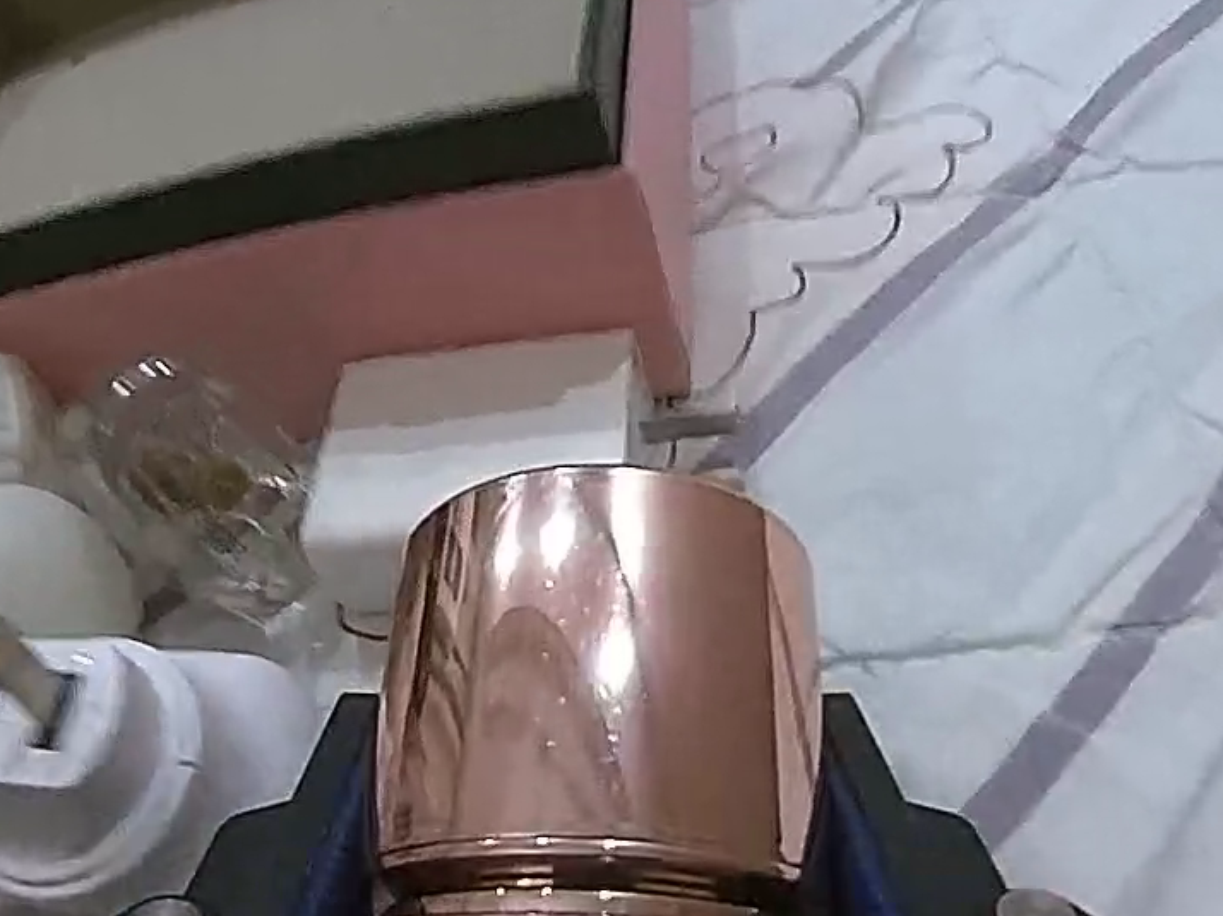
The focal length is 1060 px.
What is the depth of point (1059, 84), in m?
0.202
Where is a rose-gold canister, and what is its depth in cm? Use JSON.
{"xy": [593, 803], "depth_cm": 8.4}
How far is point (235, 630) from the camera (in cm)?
16.9
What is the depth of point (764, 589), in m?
0.100
